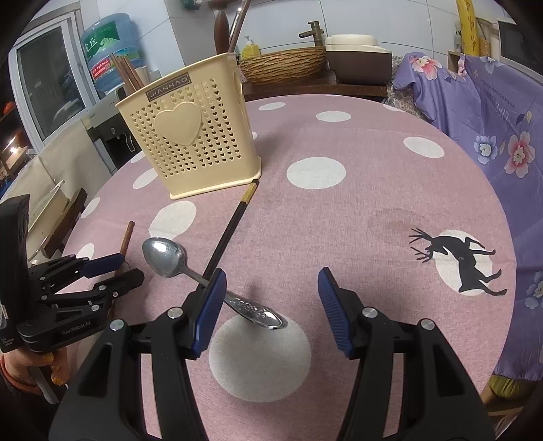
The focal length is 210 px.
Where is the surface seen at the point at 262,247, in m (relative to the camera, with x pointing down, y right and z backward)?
(0.025, -0.008, -0.183)

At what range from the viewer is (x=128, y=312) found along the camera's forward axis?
0.157m

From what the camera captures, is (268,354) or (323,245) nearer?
(268,354)

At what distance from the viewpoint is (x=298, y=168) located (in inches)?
10.07

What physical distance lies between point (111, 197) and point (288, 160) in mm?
372

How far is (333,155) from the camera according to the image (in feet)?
0.867

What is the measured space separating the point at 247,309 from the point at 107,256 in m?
0.167

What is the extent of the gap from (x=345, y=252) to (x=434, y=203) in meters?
0.121

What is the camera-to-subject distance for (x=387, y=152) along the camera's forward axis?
247 millimetres

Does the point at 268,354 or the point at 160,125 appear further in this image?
the point at 160,125

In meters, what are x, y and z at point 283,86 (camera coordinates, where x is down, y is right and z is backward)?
(-0.493, 0.042, -0.662)

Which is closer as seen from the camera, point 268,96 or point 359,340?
point 359,340

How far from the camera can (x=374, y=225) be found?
0.172 m

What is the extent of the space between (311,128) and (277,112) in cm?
14.5

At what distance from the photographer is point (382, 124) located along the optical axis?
313mm

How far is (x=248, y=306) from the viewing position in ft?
0.471

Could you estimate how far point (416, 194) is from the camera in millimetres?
185
